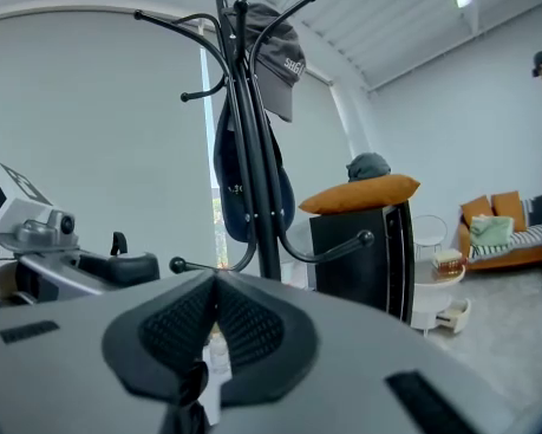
Operator: How far is it from the surface at (201, 186) over to the surface at (279, 140), in feet?
Robot: 2.3 ft
Operator: distance camera the surface at (285, 166)
(in feet)
Robot: 4.0 ft
Operator: Compare the surface at (302, 233) with the surface at (331, 102): which one is closer to the camera?
Robot: the surface at (302, 233)
Operator: Camera distance of the surface at (201, 186), in feet?
Robot: 2.7 ft
Operator: What distance separates the surface at (343, 156) from the camera, in feet?
Robot: 6.0 ft
Operator: Quick one: the surface at (385, 201) nearer the lens than the surface at (279, 140)? (yes/no)
Robot: yes
